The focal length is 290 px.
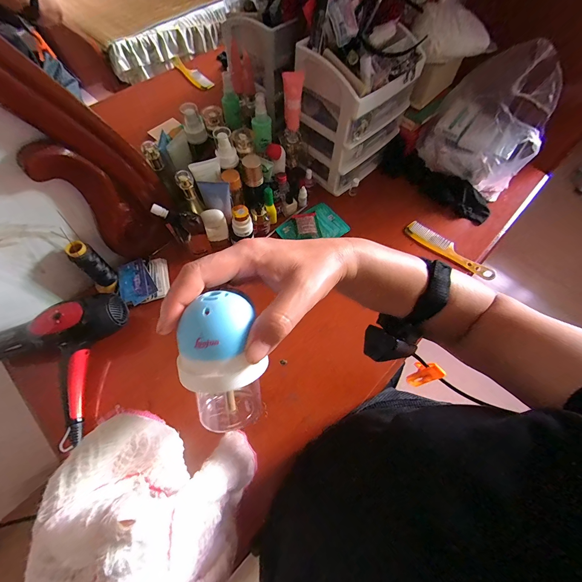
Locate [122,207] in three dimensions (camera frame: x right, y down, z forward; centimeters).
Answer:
(-30.3, -14.9, 51.7)

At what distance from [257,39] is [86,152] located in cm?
43.8

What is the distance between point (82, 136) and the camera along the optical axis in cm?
39.9

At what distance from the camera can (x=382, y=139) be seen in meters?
0.73

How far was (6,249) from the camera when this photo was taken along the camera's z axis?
44.9 cm

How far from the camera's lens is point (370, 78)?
1.741ft

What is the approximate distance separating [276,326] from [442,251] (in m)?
0.61

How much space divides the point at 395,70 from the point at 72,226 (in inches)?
25.93

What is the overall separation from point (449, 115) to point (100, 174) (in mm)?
759

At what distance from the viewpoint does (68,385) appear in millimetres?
472

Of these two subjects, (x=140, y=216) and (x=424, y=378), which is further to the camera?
(x=140, y=216)

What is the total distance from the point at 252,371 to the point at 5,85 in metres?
0.43

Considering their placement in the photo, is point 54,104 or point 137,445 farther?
point 54,104

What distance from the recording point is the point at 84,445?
18.2 cm

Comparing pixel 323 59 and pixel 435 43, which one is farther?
pixel 435 43

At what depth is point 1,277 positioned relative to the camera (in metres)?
0.47

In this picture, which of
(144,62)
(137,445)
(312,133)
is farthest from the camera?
(144,62)

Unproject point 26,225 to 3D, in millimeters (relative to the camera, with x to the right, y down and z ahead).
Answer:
(-409, -101, 445)

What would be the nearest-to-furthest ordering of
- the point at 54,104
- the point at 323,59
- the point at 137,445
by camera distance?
the point at 137,445, the point at 54,104, the point at 323,59

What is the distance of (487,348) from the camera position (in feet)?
0.99

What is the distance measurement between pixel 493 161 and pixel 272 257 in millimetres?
740

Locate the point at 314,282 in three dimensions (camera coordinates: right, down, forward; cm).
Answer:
(1.6, -0.6, 19.3)

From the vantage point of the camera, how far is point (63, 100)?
0.36 metres
